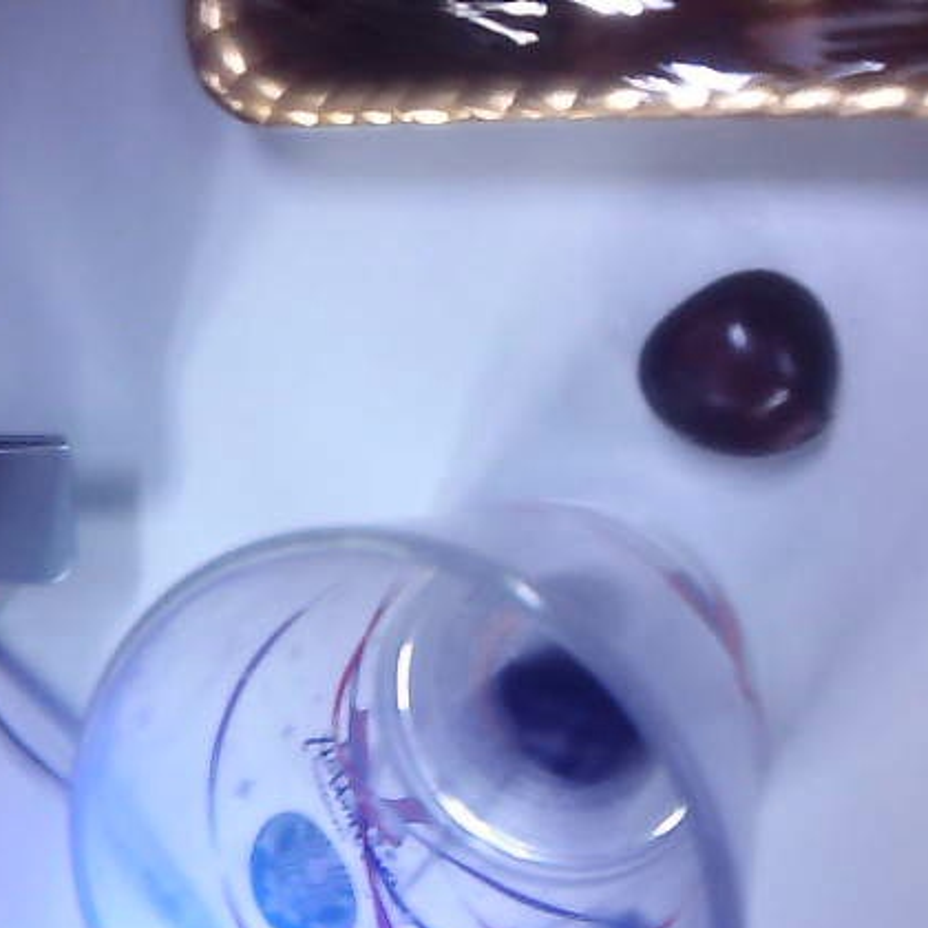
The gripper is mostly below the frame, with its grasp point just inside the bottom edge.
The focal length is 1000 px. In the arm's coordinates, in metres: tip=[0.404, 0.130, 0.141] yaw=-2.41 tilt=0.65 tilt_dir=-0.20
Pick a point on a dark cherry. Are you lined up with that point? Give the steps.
Dark cherry: pixel (566, 716)
Going straight down, the gripper lands at: (558, 709)
Gap right in the image: about 0.001 m
Gap up in the image: about -0.001 m
Image right, in the arm's axes = (cos(yaw), sin(yaw)) = (cos(-2.41), sin(-2.41)) = (-0.744, -0.668)
Image up, in the arm's axes = (-sin(yaw), cos(yaw)) = (0.668, -0.744)
Move = gap right * image right + gap up * image up = 0.001 * (-0.744, -0.668) + (-0.001) * (0.668, -0.744) = (-0.001, 0.000) m
Goal = tip + move = (0.404, 0.130) + (-0.001, 0.000) = (0.403, 0.130) m
Distance to move = sqrt((-0.001)^2 + 0.000^2) = 0.001 m
Lined up (within 0.02 m)? 0.001 < 0.02, so yes
